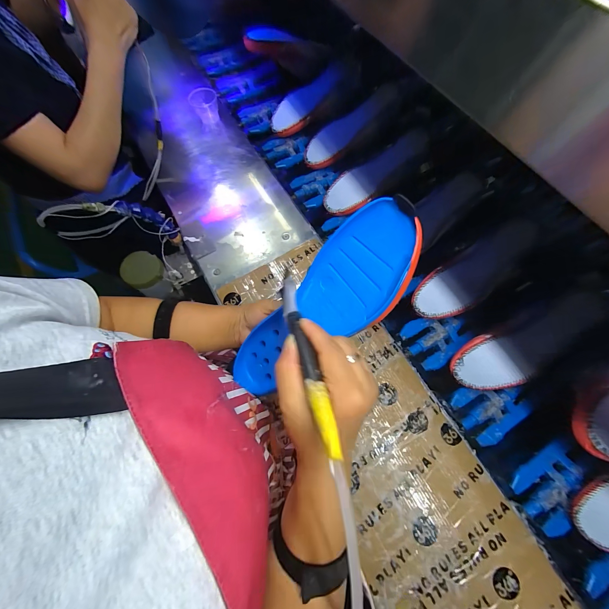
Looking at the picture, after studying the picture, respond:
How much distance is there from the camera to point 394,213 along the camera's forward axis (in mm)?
260

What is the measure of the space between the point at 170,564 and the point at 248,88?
0.956 metres

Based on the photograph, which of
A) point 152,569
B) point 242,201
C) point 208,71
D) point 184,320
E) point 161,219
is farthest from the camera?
point 208,71

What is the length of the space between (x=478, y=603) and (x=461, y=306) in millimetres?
410

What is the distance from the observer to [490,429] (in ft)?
1.474

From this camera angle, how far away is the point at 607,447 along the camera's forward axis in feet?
1.099

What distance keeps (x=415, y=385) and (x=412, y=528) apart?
0.194 meters

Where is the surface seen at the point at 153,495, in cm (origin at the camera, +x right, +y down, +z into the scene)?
(-9.3, 11.7, 16.3)

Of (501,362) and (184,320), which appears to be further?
(501,362)

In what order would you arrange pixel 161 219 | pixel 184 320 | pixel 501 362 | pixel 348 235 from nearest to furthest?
1. pixel 348 235
2. pixel 184 320
3. pixel 501 362
4. pixel 161 219

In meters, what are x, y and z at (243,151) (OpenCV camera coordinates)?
(-0.143, -0.357, 0.622)

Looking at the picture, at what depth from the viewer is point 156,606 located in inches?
5.49

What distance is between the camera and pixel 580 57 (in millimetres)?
402

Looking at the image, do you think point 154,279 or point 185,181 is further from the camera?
point 185,181

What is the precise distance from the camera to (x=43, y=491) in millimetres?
132

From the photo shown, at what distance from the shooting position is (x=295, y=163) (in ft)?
2.204

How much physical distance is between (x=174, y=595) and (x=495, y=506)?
43.5cm

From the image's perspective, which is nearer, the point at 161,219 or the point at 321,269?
the point at 321,269

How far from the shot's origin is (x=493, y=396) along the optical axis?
46.0cm

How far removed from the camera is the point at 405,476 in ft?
1.289

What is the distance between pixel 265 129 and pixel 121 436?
30.25 inches

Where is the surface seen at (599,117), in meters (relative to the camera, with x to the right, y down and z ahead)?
(0.451, -0.286, 0.406)

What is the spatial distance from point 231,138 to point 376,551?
0.839m
